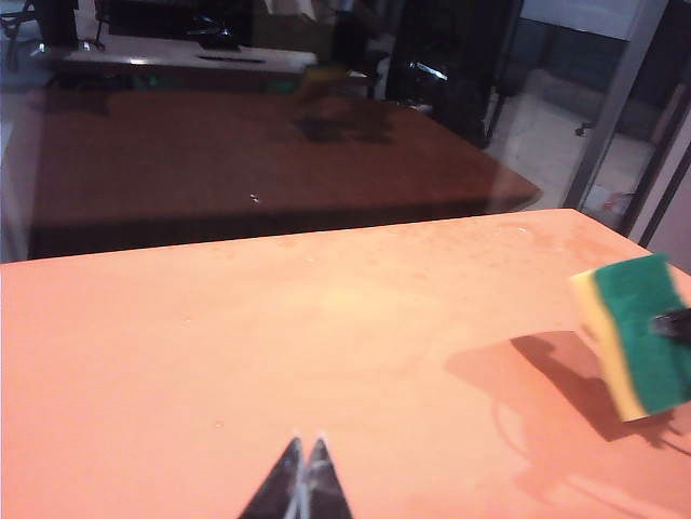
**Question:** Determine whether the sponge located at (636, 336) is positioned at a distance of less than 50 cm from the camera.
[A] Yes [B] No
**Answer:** A

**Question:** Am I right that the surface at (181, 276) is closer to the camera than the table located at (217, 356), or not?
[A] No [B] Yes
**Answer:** A

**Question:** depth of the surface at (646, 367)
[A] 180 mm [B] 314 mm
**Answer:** B

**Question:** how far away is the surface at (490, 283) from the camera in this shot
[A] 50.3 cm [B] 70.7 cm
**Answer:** A

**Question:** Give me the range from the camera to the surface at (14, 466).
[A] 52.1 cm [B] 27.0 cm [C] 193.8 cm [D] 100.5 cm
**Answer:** B

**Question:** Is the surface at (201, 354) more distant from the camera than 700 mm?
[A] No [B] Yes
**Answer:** A

